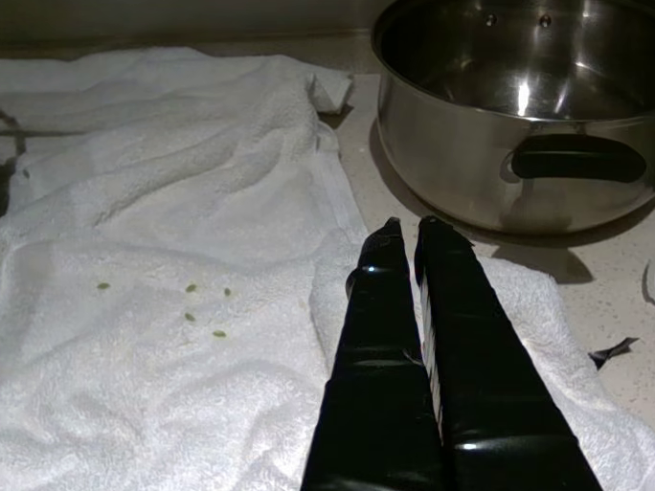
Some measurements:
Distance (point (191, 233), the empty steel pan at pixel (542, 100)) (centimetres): 30.3
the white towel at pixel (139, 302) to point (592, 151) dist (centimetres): 28.9
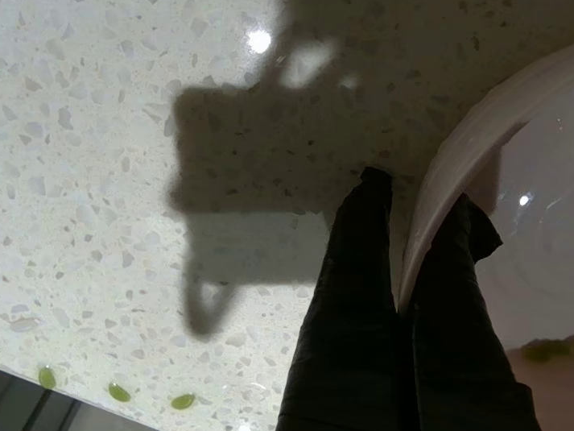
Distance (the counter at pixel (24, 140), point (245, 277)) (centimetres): 6.6
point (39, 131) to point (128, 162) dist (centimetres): 2.2
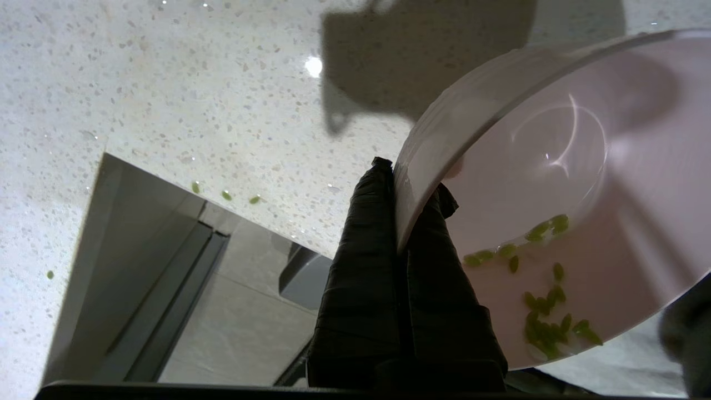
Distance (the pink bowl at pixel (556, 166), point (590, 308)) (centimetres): 6.0
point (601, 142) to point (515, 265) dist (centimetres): 6.3
